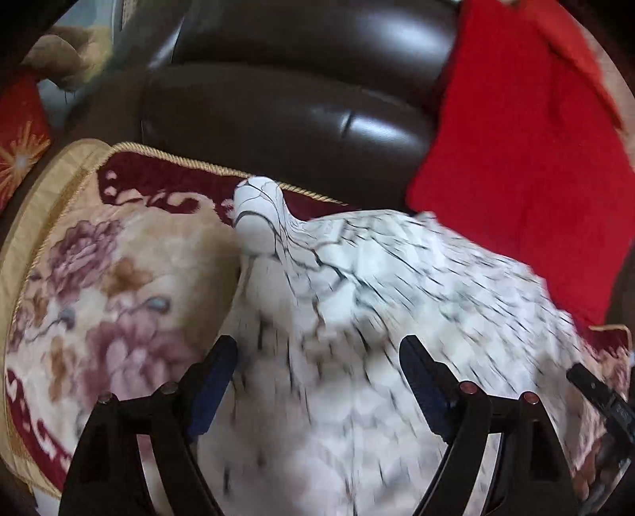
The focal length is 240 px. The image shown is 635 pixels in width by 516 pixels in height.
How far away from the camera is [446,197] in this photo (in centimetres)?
27.2

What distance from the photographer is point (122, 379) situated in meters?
0.144

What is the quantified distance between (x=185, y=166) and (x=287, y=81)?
187mm

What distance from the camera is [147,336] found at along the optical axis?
17.1cm

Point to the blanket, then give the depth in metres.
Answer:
(119, 278), 0.189 metres

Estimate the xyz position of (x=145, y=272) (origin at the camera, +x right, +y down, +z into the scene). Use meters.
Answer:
(-0.170, 0.001, 0.200)

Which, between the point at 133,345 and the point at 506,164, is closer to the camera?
the point at 133,345

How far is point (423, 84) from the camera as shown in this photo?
23.4 cm

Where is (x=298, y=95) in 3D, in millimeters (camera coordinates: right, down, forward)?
(-24, -232, 258)

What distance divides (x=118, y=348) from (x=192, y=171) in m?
0.246

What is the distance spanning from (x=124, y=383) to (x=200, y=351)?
82mm

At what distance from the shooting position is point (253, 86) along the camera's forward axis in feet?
0.839

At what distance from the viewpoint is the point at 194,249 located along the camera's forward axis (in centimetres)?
22.7

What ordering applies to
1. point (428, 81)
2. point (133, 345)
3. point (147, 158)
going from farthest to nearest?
1. point (147, 158)
2. point (428, 81)
3. point (133, 345)

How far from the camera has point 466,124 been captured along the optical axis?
0.232 m

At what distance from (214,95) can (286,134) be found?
0.136 metres

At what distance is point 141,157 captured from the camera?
0.269 meters

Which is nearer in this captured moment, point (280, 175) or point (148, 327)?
point (148, 327)
